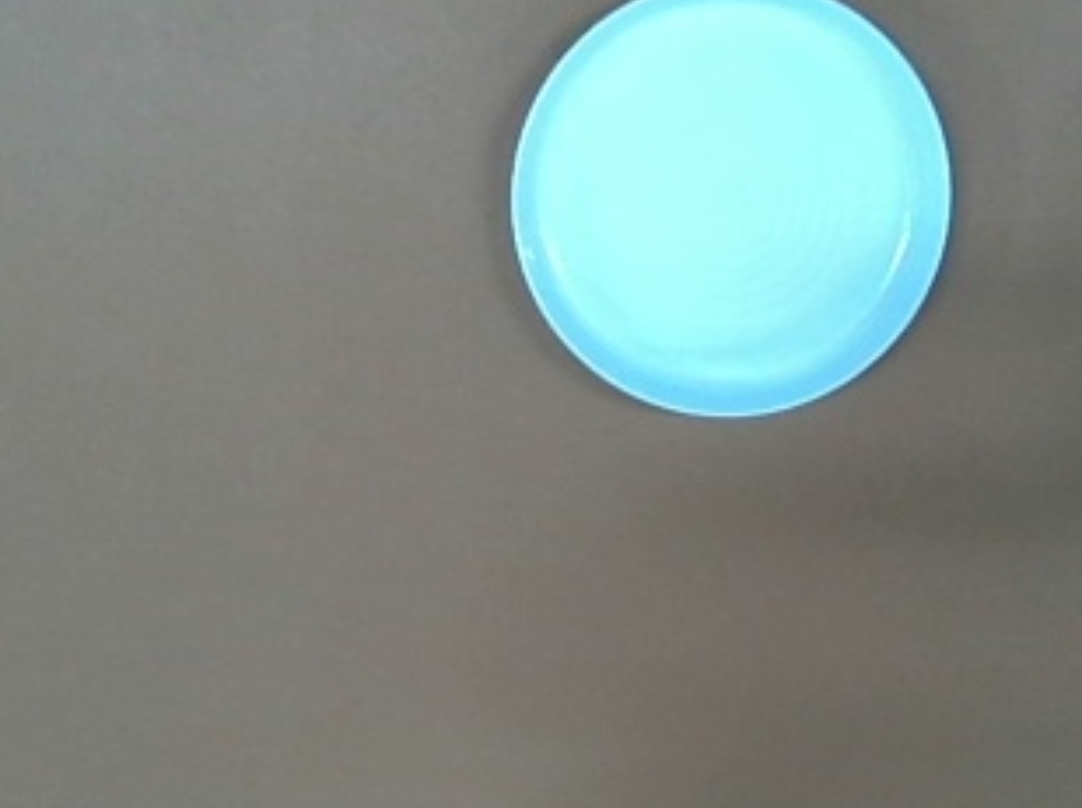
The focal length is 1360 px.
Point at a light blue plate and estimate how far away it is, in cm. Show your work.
Pixel: (726, 162)
Opposite edges: (632, 393), (828, 2)
Apparent size = sqrt((828 - 632)**2 + (393 - 2)**2) = 437 px
True size ~ 18.4 cm
Distance from the camera = focal length * true size / apparent size = 1360 * 18.4 / 437 = 57.3 cm
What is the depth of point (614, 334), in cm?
59.5
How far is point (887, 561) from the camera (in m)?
0.620
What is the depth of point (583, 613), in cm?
62.5
